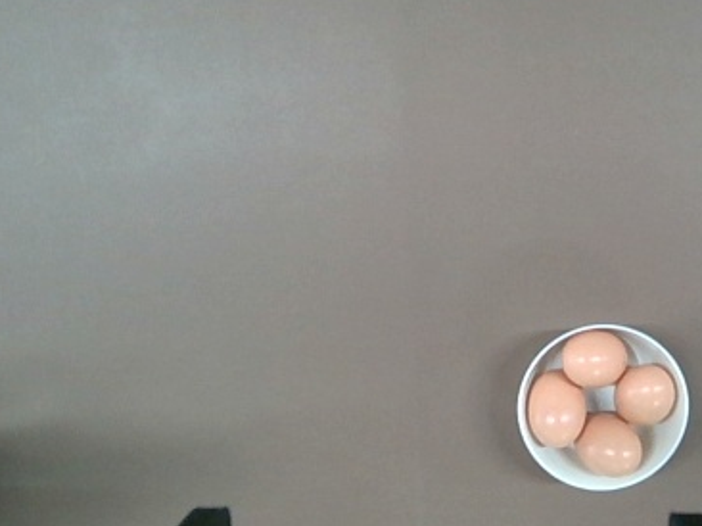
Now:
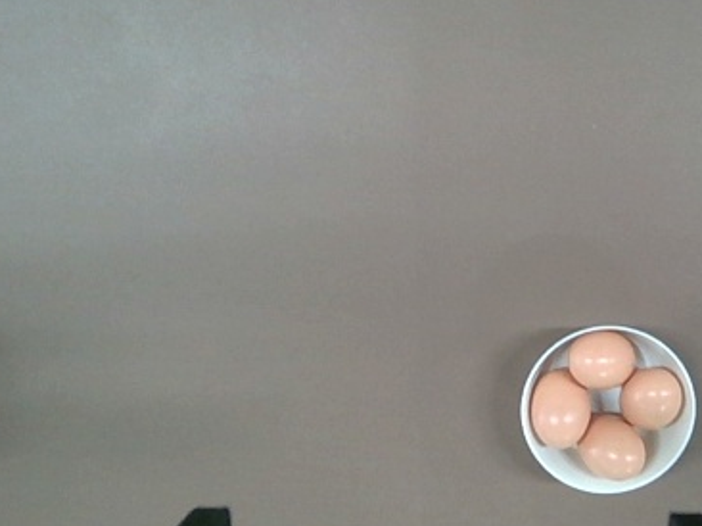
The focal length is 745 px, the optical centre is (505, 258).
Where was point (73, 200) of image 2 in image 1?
[71, 225]
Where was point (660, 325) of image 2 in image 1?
[652, 324]
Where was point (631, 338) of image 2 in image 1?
[623, 337]
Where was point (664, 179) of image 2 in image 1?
[647, 180]
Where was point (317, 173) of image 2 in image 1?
[309, 189]
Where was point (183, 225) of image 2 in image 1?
[179, 245]
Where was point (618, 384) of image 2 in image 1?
[612, 383]
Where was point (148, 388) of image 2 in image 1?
[150, 408]
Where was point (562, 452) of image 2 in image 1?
[560, 451]
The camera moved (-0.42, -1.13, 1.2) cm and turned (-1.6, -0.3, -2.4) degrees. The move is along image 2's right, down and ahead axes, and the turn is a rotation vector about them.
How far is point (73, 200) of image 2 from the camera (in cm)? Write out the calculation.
Match in image 1: (71, 225)
Lens distortion: small
Corrected for the turn = (71, 225) rotated by (1.6, 0.3, 2.4) degrees = (78, 186)
Shift in y = 186 - 200 = -14 px
Pixels from centre = 186 - 258 = -72 px
Depth = (focal length × move down - pixels from centre × move ahead) / shift = (745 × (-1.13) - (-72) × 1.2) / (-14) = (-841.85 - (-86.4)) / (-14) = -755.45 / (-14) = 54.0 cm
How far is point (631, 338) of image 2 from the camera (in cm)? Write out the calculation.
Match in image 1: (623, 337)
Lens distortion: small
Corrected for the turn = (623, 337) rotated by (1.6, 0.3, 2.4) degrees = (624, 321)
Shift in y = 321 - 338 = -17 px
Pixels from centre = 321 - 258 = 63 px
Depth = (focal length × move down - pixels from centre × move ahead) / shift = (745 × (-1.13) - 63 × 1.2) / (-17) = (-841.85 - 75.6) / (-17) = -917.45 / (-17) = 54.0 cm
